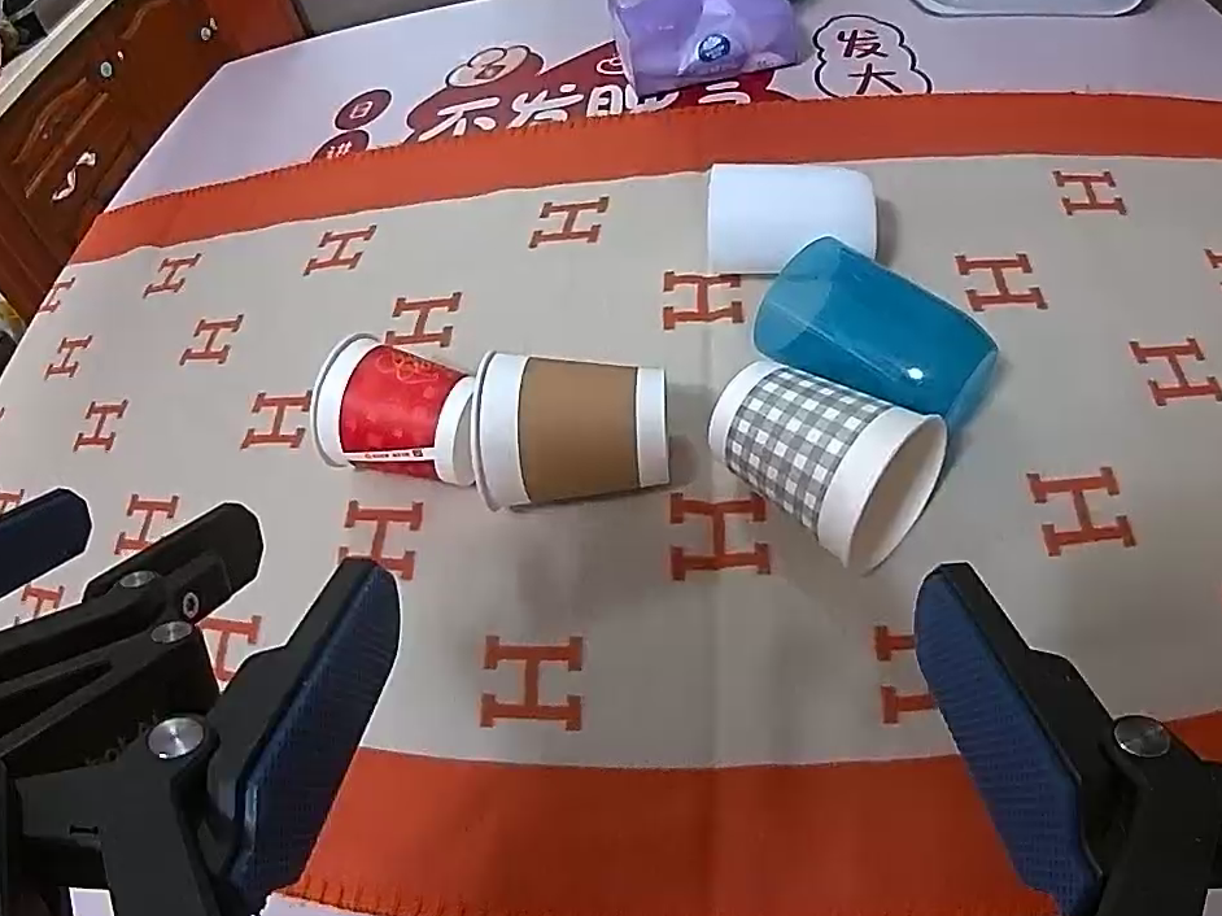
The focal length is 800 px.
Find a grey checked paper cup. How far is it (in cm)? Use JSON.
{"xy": [849, 463], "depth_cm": 30.7}
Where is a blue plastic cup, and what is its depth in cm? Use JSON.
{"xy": [841, 317], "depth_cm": 36.9}
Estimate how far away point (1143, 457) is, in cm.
35.3
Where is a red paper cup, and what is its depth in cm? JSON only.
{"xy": [387, 410], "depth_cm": 37.5}
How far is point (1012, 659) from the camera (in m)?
0.09
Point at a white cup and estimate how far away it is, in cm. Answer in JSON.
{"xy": [768, 210], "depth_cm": 43.2}
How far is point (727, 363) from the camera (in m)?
0.43
